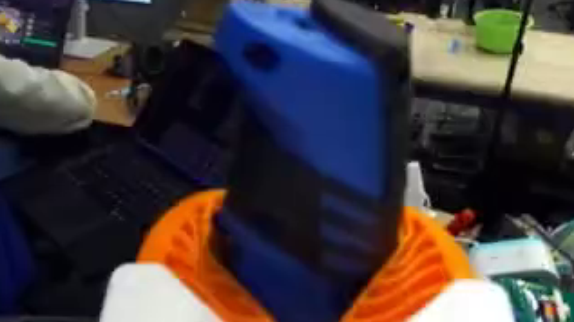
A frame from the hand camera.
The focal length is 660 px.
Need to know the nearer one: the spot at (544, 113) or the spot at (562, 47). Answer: The spot at (544, 113) is nearer.
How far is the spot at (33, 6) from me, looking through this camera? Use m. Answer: The depth is 1.96 metres.
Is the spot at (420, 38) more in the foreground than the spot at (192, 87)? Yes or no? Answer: no
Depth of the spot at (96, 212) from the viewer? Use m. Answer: Around 1.02 metres.
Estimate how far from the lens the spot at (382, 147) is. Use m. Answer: About 0.15 metres from the camera.
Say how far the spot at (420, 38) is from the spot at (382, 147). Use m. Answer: Approximately 2.66 metres.
